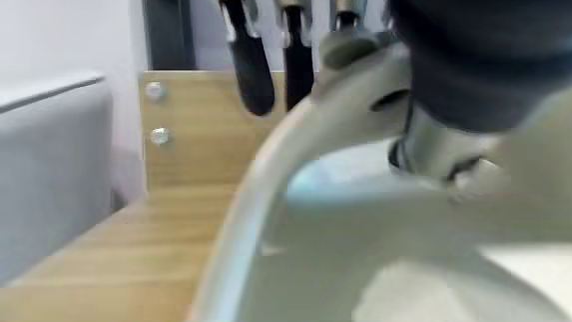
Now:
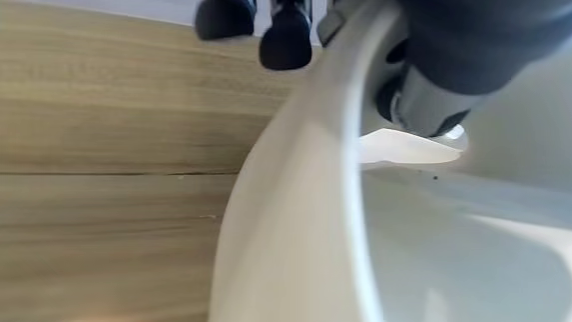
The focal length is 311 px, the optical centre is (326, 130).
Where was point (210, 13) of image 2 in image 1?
moved
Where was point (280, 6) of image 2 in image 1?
moved
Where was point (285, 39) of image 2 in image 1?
moved
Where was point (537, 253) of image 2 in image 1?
out of view
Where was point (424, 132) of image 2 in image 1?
on the gripper
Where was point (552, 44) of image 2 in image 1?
on the gripper
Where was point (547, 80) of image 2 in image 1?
out of view
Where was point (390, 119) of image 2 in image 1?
on the gripper
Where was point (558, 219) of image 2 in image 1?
out of view
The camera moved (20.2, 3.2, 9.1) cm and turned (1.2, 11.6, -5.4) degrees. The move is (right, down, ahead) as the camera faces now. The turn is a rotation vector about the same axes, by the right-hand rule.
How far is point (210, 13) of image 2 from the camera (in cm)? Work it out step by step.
Match in image 1: it moved, so can't triangulate
Estimated depth ≈ 10.9 cm
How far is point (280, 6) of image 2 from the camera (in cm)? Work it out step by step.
Match in image 1: it moved, so can't triangulate
Estimated depth ≈ 12.5 cm
